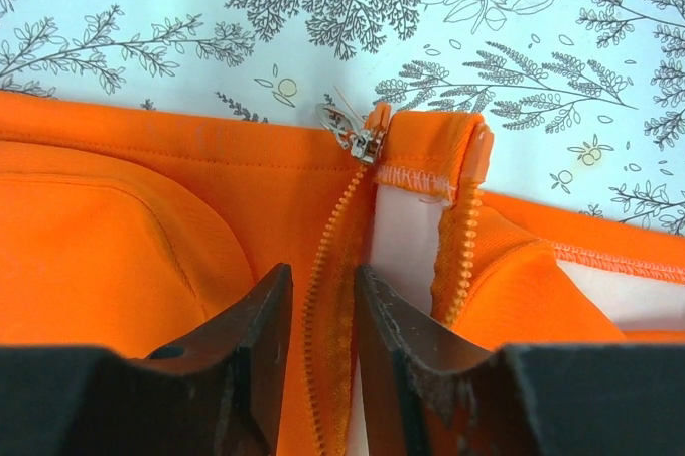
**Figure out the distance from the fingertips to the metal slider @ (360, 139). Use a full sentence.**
The metal slider @ (360, 139) is located 0.048m from the end effector's fingertips.

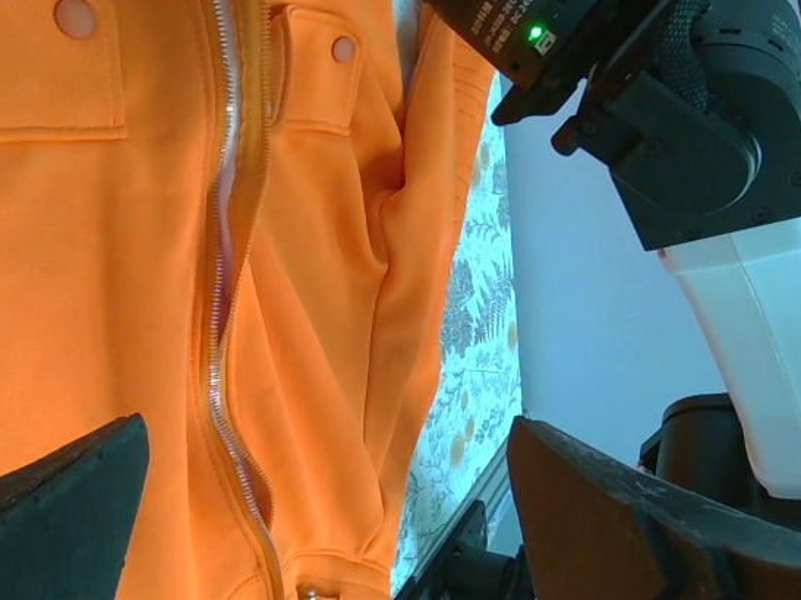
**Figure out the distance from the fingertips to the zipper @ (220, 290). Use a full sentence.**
The zipper @ (220, 290) is located 0.201m from the end effector's fingertips.

